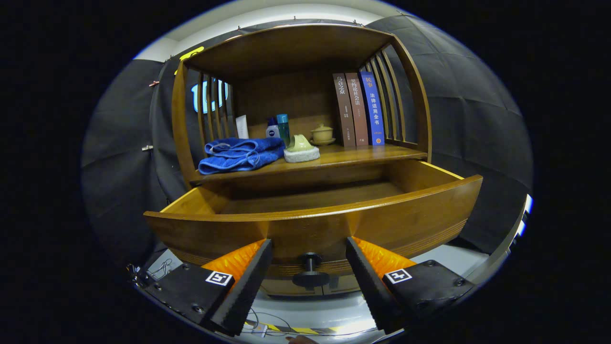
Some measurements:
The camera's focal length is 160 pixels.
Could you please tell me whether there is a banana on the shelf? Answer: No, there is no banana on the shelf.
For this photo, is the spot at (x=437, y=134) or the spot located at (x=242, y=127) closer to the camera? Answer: Going with the spot located at (x=242, y=127).
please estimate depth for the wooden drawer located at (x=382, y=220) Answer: The wooden drawer located at (x=382, y=220) sits about 133 mm away.
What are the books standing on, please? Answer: A wooden shelf
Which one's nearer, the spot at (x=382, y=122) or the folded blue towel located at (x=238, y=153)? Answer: It's the folded blue towel located at (x=238, y=153).
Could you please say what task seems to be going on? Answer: The gripper seems to be opening or closing a drawer, perhaps to put items away.
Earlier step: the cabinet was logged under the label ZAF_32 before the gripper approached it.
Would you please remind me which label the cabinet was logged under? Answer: The cabinet was logged under the label ZAF_32.
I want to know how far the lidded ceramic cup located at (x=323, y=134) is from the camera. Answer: It's roughly 487 mm from the lens.
